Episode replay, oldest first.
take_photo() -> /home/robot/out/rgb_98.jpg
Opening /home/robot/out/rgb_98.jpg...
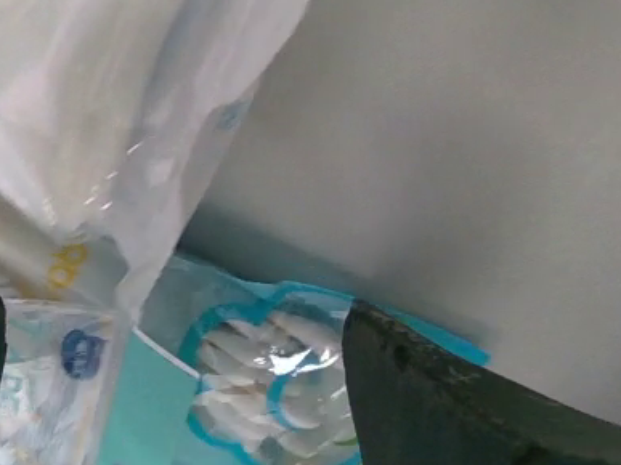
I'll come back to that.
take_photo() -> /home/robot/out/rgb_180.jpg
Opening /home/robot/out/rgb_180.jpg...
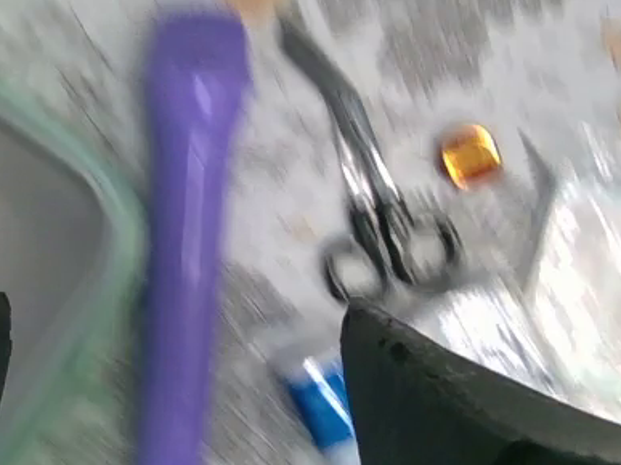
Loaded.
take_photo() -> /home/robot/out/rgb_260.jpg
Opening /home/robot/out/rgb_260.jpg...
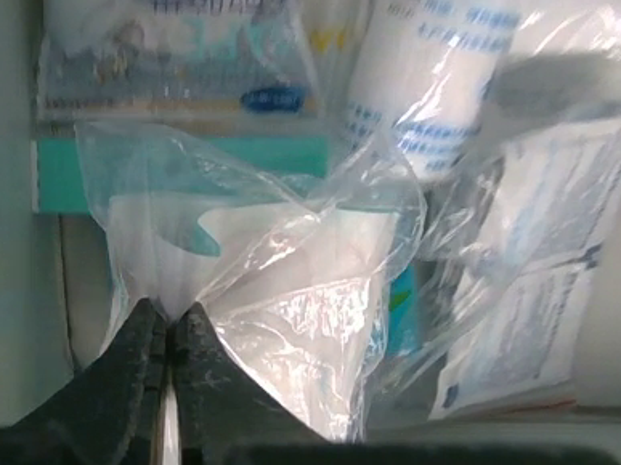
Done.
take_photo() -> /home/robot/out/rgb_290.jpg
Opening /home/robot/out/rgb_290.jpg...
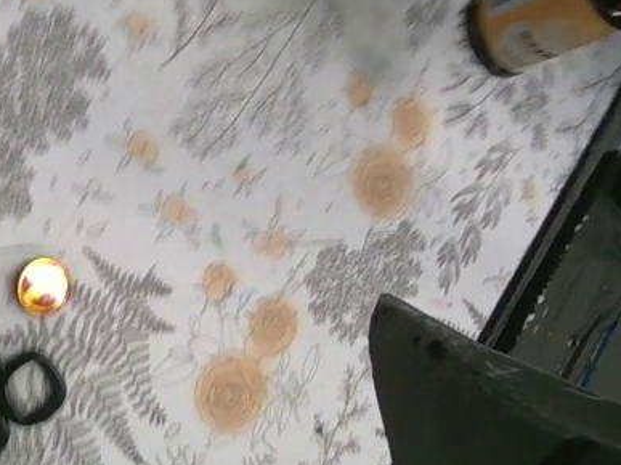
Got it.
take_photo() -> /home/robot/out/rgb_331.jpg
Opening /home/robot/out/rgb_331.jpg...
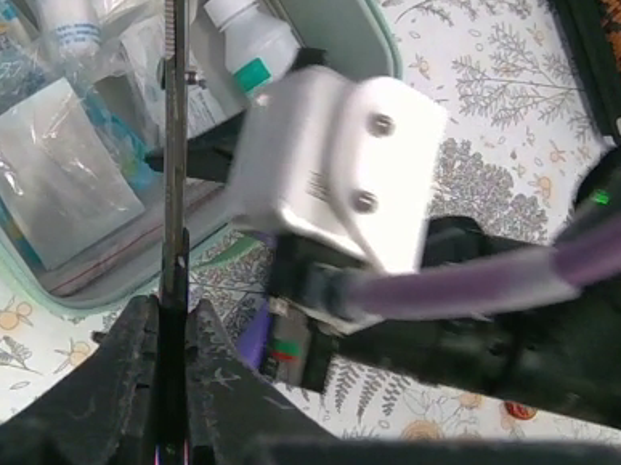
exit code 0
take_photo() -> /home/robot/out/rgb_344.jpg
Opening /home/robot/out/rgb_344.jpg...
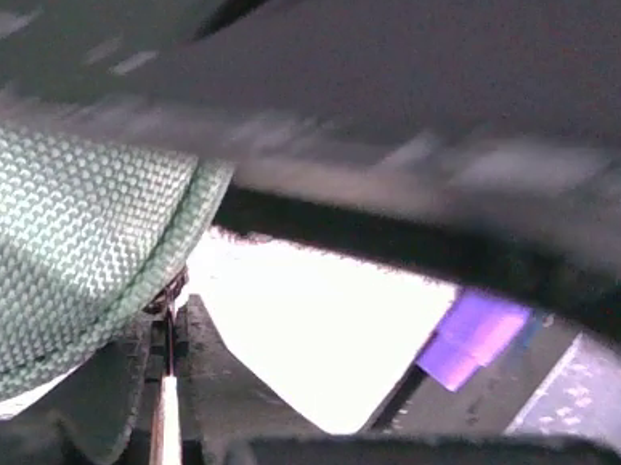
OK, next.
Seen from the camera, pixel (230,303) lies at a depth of 274 mm.
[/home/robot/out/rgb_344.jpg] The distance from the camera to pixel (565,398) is 526 mm.
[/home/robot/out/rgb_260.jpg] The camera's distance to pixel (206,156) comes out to 160 mm.
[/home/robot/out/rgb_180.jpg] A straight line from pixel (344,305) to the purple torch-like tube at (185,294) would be 79 mm long.
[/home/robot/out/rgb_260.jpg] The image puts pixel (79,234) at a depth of 205 mm.
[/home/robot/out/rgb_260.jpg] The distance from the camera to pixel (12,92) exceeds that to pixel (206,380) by 61 mm.
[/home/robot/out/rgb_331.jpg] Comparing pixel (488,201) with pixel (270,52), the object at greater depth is pixel (488,201).
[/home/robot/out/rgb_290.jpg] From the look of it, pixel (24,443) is 297 mm from the camera.
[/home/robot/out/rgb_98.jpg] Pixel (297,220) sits 152 mm from the camera.
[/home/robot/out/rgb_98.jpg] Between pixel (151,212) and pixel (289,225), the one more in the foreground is pixel (151,212).
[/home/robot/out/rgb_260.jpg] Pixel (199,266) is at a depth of 141 mm.
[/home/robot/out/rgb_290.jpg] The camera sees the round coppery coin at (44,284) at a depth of 299 mm.
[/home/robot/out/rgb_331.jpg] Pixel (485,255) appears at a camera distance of 245 mm.
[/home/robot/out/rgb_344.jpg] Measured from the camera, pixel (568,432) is 558 mm away.
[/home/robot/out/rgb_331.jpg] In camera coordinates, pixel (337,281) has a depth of 161 mm.
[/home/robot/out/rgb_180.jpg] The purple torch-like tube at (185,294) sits 289 mm from the camera.
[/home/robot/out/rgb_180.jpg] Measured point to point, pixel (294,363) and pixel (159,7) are 180 mm apart.
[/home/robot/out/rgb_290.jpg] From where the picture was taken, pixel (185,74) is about 348 mm away.
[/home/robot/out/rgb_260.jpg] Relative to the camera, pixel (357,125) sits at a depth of 159 mm.
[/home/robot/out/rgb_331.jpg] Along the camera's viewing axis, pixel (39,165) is 358 mm out.
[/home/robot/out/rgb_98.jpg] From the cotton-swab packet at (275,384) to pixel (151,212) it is 51 mm.
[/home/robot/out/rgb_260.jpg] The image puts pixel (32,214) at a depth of 174 mm.
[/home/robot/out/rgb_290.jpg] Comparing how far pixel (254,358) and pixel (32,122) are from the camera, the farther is pixel (254,358).
